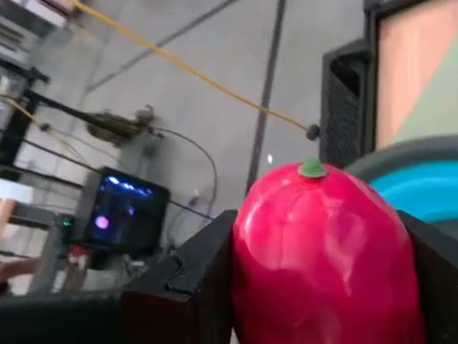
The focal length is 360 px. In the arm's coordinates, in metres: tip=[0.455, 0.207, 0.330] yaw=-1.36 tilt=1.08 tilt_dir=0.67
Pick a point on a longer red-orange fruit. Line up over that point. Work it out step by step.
Longer red-orange fruit: at (322, 257)
Going straight down, the gripper lands at: (316, 223)
Offset right in the picture ≈ 0.016 m
Offset up in the picture ≈ -0.020 m
Picture right, in the arm's axes = (cos(yaw), sin(yaw)) = (cos(-1.36), sin(-1.36)) = (0.209, -0.978)
Picture up, in the arm's axes = (-sin(yaw), cos(yaw)) = (0.978, 0.209)
Move = offset right × picture right + offset up × picture up = 0.016 × (0.209, -0.978) + (-0.020) × (0.978, 0.209) = (-0.016, -0.020) m
New position = tip + move = (0.455, 0.207) + (-0.016, -0.020) = (0.439, 0.187) m
Length of the move = √((-0.016)² + (-0.020)²) = 0.026 m
Lined up already (within 0.02 m)? 0.026 ≥ 0.02, so no
